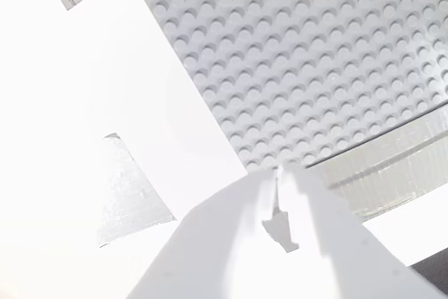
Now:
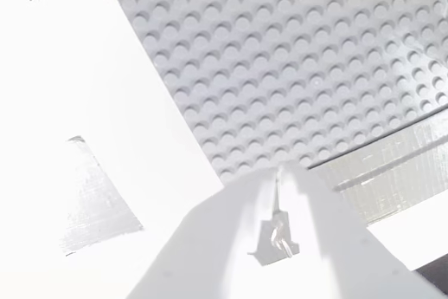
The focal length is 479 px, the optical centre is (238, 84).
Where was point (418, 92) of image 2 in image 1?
[427, 84]
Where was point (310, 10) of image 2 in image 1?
[325, 12]
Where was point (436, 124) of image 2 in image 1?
[446, 114]
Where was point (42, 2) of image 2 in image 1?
[78, 11]
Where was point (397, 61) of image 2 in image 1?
[407, 56]
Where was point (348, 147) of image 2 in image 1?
[365, 138]
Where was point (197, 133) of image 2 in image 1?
[225, 128]
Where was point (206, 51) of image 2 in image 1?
[231, 52]
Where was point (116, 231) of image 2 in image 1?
[150, 222]
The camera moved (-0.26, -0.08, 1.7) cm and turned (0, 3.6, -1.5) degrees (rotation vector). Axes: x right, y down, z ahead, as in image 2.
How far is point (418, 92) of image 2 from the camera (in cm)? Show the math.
In image 1: (427, 84)
Lens distortion: too large to triangulate
Depth: about 18.3 cm
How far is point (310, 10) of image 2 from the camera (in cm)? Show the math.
In image 1: (325, 12)
Lens distortion: small
Without the rotation = (325, 12) rotated by (0, -3.6, 1.5) degrees = (296, 15)
Disparity in x = 296 - 310 = -14 px
Pixels from centre = 296 - 238 = 58 px
Depth = (focal length * move right - pixels from centre * move ahead) / disparity = (479 * (-0.26) - 58 * 1.7) / (-14) = (-124.54 - 98.6) / (-14) = -223.14 / (-14) = 15.9 cm
